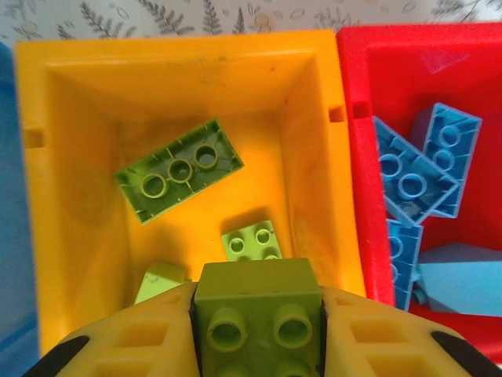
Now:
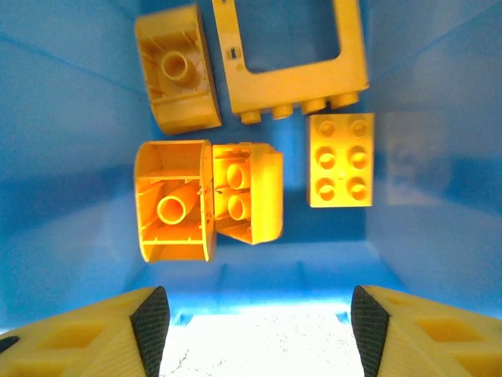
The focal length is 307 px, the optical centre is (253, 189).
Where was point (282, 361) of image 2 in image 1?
out of view
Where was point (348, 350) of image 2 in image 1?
out of view
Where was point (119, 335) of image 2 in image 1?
on the gripper
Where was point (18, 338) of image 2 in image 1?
on the gripper
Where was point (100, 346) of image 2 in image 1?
on the gripper
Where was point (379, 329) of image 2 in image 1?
on the gripper
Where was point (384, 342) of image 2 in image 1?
on the gripper
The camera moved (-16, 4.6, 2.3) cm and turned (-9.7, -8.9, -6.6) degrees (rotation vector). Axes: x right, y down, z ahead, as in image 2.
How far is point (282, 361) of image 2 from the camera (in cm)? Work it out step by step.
Match in image 1: out of view, so can't triangulate
Depth by eye ~ 20.0 cm
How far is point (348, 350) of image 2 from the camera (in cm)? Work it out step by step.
Match in image 1: out of view, so can't triangulate
Depth by eye ~ 19.7 cm
